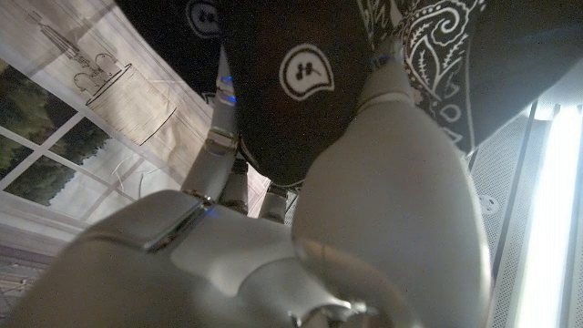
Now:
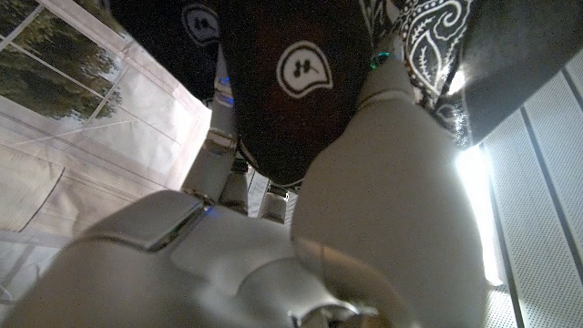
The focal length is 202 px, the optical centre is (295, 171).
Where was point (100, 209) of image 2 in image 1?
[189, 148]
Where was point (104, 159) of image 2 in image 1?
[202, 110]
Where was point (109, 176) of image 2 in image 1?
[202, 124]
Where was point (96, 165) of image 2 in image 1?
[196, 112]
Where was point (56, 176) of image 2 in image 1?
[170, 112]
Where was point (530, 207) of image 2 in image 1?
out of view
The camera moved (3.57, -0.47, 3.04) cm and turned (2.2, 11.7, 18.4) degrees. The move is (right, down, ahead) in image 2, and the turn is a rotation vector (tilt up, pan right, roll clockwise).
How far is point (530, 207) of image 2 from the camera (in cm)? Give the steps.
In image 1: out of view, so can't triangulate
Estimated depth ~ 82.9 cm
